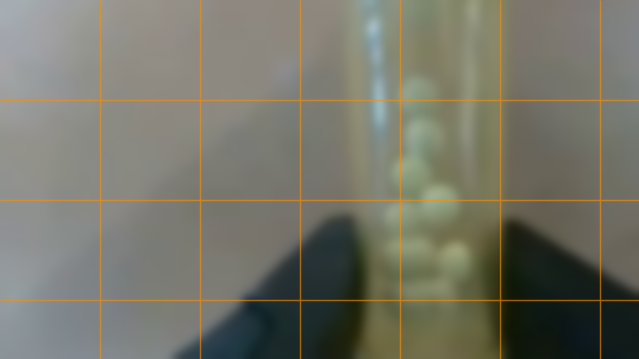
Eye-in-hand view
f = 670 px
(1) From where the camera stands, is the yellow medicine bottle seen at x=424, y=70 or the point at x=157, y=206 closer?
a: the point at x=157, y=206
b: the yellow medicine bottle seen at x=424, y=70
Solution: b
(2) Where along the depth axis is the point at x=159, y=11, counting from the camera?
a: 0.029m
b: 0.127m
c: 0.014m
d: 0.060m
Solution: b
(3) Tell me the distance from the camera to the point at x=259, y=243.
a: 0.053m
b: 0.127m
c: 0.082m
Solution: b
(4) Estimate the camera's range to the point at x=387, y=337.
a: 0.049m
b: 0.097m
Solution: b
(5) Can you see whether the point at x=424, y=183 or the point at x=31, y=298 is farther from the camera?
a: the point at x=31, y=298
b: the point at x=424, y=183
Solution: a
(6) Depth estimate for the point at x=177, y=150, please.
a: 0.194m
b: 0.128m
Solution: b
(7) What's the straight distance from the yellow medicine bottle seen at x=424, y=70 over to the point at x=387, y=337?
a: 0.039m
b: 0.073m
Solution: a
